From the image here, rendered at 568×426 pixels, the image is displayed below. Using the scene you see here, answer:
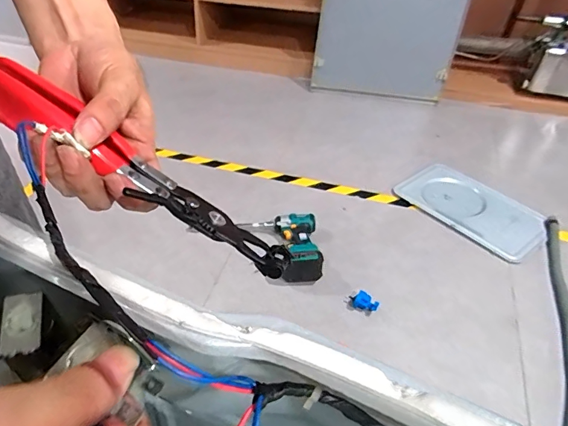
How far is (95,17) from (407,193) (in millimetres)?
1352

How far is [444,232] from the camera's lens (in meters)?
1.415

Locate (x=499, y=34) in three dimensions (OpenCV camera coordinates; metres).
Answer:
(0.922, -0.766, 2.086)

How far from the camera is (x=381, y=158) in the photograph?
5.842 feet

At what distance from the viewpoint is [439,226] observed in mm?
1430

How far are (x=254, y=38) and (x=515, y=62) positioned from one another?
1164mm

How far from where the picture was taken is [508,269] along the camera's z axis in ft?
4.287

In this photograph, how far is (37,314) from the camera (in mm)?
158

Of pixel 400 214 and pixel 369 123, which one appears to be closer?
pixel 400 214

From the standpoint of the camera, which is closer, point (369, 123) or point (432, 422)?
point (432, 422)

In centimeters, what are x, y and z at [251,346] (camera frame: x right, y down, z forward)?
(-1.1, 4.5, 14.1)

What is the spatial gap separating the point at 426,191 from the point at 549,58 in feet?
2.973

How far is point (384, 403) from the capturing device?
0.131 metres

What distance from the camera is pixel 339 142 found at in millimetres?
1877

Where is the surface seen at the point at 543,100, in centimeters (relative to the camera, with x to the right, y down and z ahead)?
(105.9, -45.5, 198.0)

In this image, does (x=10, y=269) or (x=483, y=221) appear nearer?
(x=10, y=269)

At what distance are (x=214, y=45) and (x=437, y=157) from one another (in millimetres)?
1224

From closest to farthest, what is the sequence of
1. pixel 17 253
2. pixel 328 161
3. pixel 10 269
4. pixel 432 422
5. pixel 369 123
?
pixel 432 422, pixel 17 253, pixel 10 269, pixel 328 161, pixel 369 123

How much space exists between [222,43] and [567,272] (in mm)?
1765

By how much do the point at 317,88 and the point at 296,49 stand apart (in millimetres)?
217

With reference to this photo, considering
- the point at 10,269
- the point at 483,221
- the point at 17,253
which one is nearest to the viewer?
the point at 17,253

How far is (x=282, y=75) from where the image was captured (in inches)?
85.97

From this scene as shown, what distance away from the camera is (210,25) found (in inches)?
87.78
